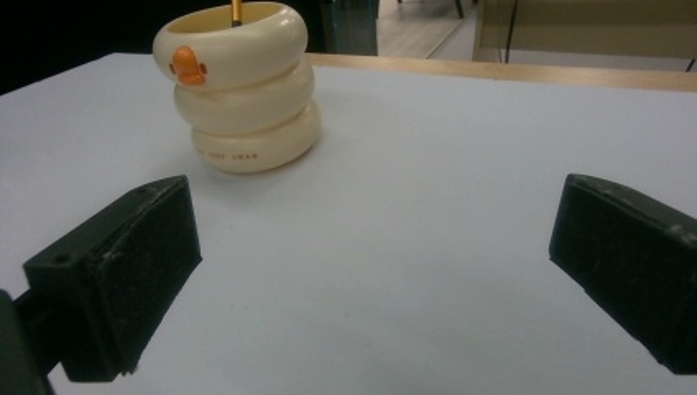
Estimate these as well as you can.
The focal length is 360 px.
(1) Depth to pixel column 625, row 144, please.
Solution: About 24.0 cm
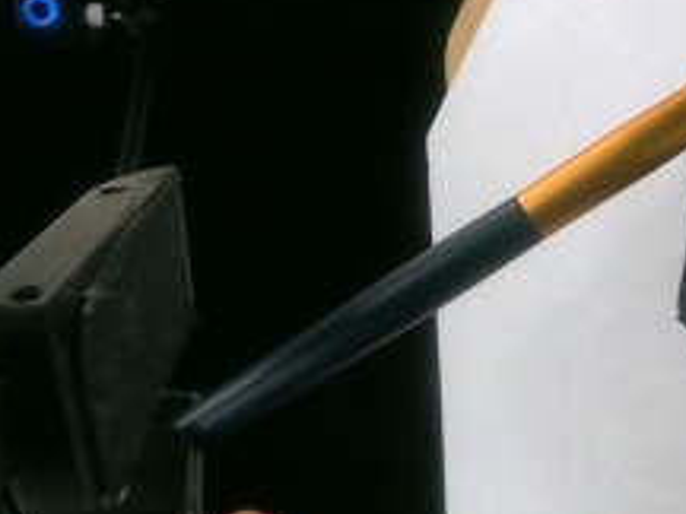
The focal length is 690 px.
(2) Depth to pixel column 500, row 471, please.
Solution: About 40.3 cm
